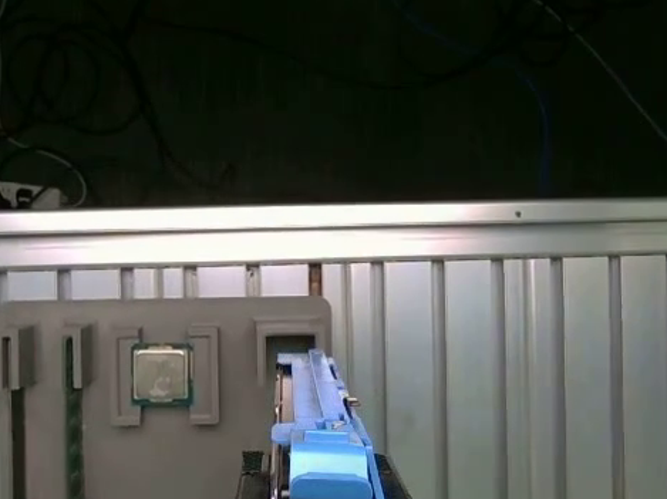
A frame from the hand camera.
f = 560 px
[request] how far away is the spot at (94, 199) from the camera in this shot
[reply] Somewhere near 1.145 metres.
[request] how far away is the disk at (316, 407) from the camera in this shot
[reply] Somewhere near 0.167 metres.
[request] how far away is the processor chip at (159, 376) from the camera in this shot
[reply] Somewhere near 0.328 metres.
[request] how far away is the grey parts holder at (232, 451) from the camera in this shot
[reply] Somewhere near 0.342 metres.
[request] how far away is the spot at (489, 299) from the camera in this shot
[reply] Somewhere near 0.375 metres.
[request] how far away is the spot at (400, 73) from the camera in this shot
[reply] Somewhere near 1.221 metres.
